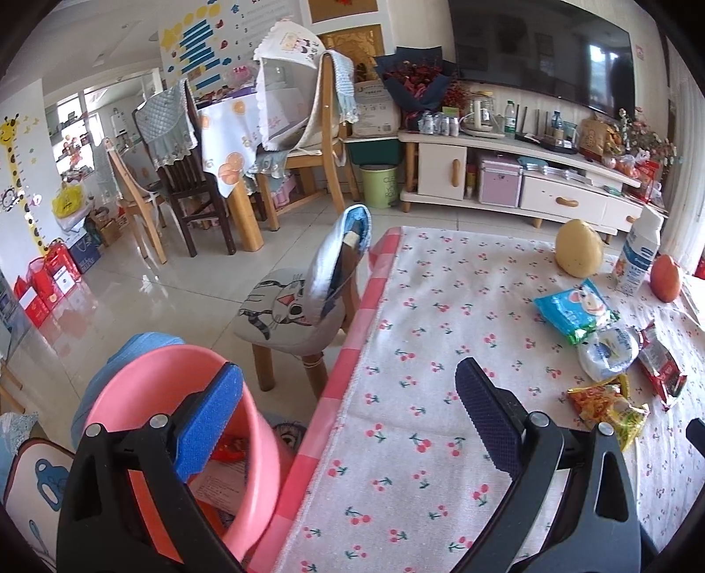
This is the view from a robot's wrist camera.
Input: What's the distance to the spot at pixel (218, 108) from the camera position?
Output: 874 millimeters.
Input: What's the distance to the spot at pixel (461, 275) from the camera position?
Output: 324 millimeters.
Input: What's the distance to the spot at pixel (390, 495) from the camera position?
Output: 150 millimeters.
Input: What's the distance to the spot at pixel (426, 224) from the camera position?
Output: 1321 millimeters.
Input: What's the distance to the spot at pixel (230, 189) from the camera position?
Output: 1097 millimeters.
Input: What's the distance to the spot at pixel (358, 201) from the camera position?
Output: 1617 millimeters.
